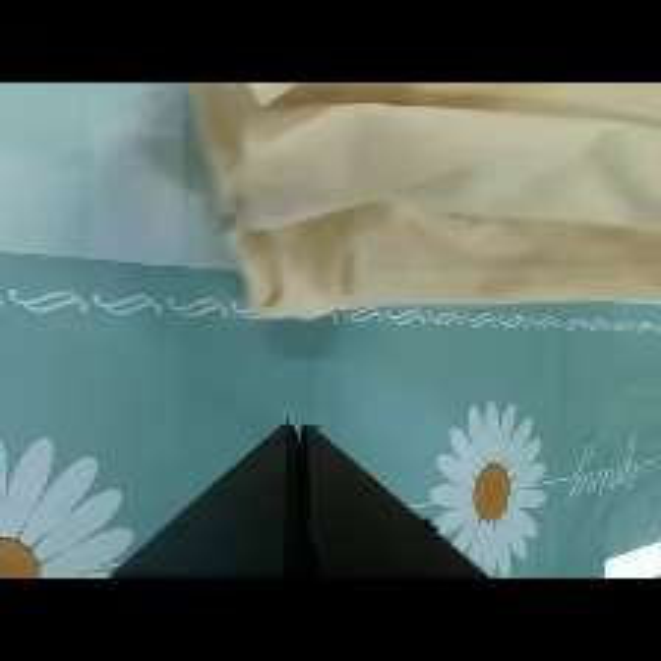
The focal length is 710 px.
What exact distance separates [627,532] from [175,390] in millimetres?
430

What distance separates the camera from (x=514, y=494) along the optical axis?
48.7 centimetres

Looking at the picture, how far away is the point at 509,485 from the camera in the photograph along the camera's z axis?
0.483m

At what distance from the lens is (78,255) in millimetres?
300

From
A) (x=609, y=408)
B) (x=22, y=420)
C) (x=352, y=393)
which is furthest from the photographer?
(x=609, y=408)

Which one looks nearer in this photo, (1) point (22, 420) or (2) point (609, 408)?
(1) point (22, 420)

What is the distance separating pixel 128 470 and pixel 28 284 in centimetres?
9.1

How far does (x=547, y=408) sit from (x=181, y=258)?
0.305 metres

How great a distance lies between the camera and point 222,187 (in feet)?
1.106

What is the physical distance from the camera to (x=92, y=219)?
0.998 ft

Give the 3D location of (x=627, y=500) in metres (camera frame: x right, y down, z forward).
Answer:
(0.260, 0.129, 0.578)

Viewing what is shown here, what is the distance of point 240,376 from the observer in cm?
35.0

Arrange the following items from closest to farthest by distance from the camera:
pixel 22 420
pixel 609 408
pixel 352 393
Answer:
pixel 22 420
pixel 352 393
pixel 609 408

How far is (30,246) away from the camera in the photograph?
288 mm

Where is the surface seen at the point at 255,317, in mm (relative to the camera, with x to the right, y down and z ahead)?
(-26, -12, 355)

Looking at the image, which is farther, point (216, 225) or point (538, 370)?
point (538, 370)

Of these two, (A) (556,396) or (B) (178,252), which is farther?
(A) (556,396)

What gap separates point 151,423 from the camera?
321mm

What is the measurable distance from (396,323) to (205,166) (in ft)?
0.482

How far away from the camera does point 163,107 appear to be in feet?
1.062

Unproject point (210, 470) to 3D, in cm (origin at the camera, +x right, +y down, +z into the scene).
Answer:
(-4.6, 6.2, 33.9)

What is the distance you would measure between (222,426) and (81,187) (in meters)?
0.127

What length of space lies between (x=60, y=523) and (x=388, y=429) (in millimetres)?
191
